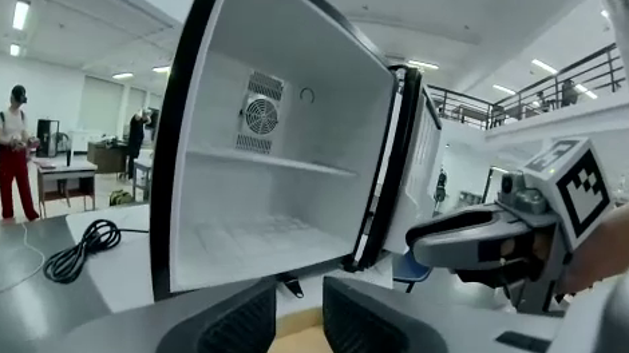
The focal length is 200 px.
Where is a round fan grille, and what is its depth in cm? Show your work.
Position in the image: (261, 114)
Edge pixels: (249, 104), (273, 128)
Apparent span = sqrt((273 - 249)^2 + (128 - 104)^2) = 34 px
Physical span: about 7.7 cm
Depth = focal length * physical span / apparent span = 200 * 7.7 / 34 = 45.3 cm
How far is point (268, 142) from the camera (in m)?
0.484
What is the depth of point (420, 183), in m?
0.578
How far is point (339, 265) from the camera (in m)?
0.464
